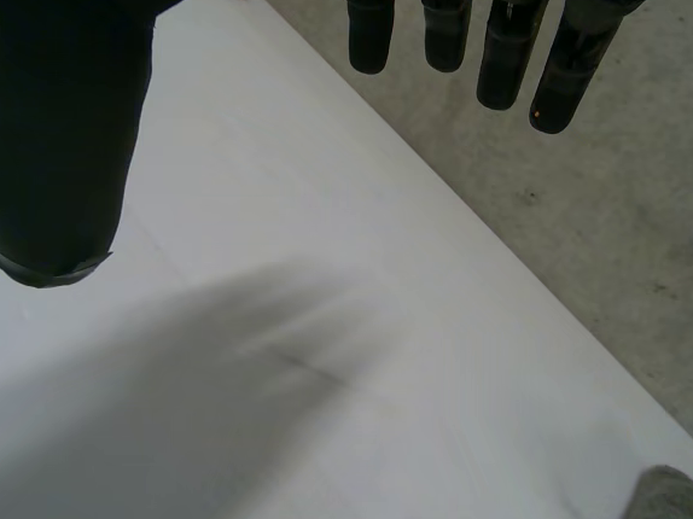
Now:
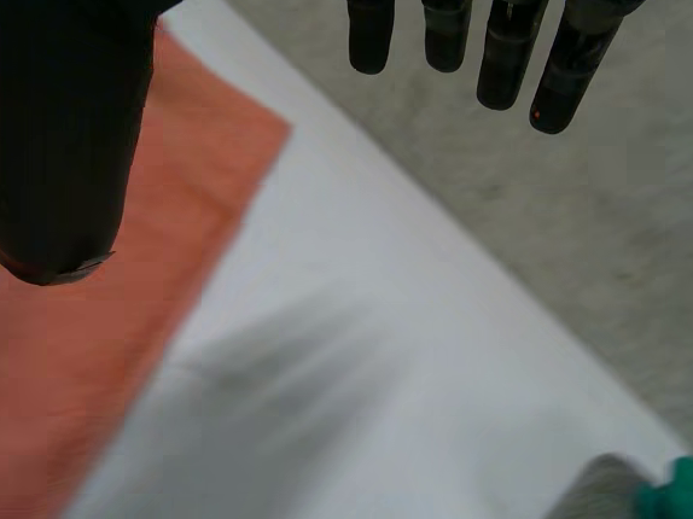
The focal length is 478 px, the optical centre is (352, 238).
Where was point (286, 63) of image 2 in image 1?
[321, 62]
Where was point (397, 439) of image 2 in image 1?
[477, 443]
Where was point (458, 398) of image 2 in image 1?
[521, 404]
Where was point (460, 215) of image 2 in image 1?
[494, 221]
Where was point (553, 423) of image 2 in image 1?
[604, 431]
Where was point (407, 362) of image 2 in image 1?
[473, 366]
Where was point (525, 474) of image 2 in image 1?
[591, 483]
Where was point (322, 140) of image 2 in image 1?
[365, 140]
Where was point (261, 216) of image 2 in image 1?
[325, 213]
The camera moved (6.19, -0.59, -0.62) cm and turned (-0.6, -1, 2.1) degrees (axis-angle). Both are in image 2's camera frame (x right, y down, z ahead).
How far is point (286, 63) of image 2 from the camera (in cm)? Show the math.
In image 1: (321, 62)
Lens distortion: small
With the camera's turn undone = (321, 62) rotated by (0.6, 1, -2.1) degrees = (323, 58)
Parallax in x = 323 - 286 = 37 px
Pixels from centre = 323 - 352 = -29 px
Depth = (focal length * move right - pixels from centre * move ahead) / parallax = (478 * 6.19 - (-29) * (-0.62)) / 37 = (2958.82 - 17.98) / 37 = 2940.84 / 37 = 79.5 cm
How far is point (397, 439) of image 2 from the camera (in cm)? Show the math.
In image 1: (477, 443)
Lens distortion: small
With the camera's turn undone = (477, 443) rotated by (0.6, 1, -2.1) degrees = (493, 433)
Parallax in x = 493 - 397 = 96 px
Pixels from centre = 493 - 352 = 141 px
Depth = (focal length * move right - pixels from centre * move ahead) / parallax = (478 * 6.19 - 141 * (-0.62)) / 96 = (2958.82 - (-87.42)) / 96 = 3046.24 / 96 = 31.7 cm
